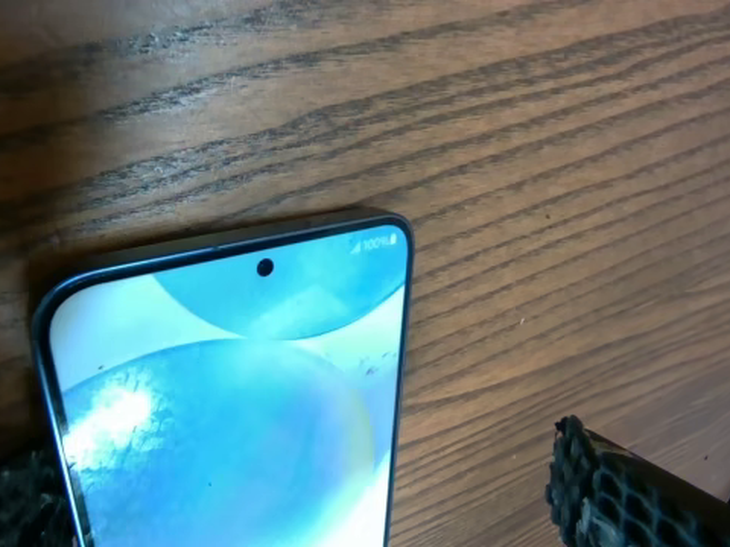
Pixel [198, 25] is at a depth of 81 mm.
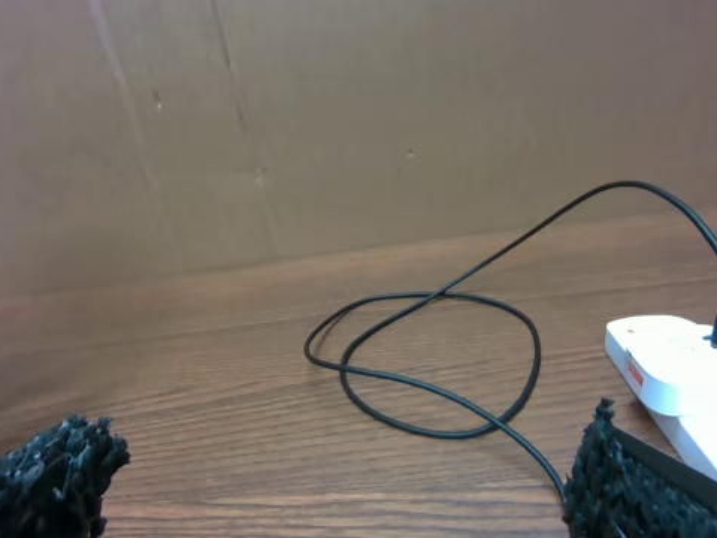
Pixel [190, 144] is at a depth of 601 mm.
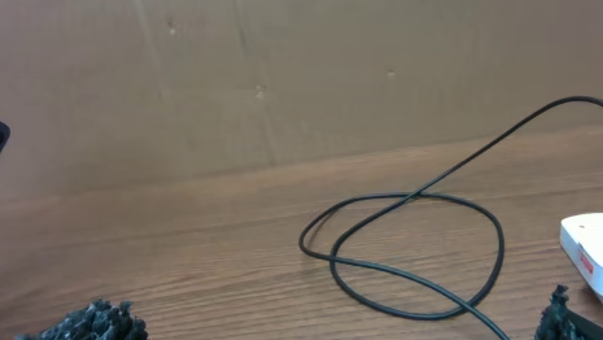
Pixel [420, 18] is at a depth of 545 mm.
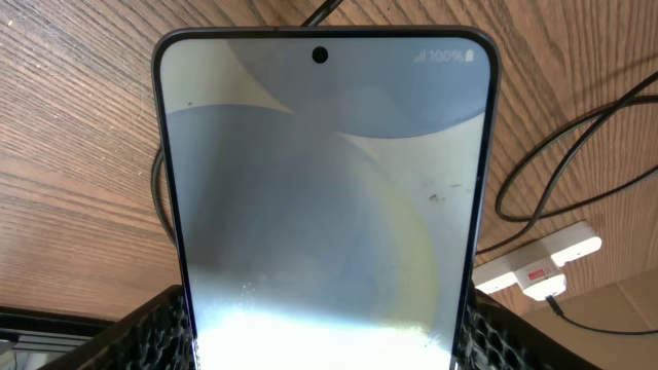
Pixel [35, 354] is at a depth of 344 mm.
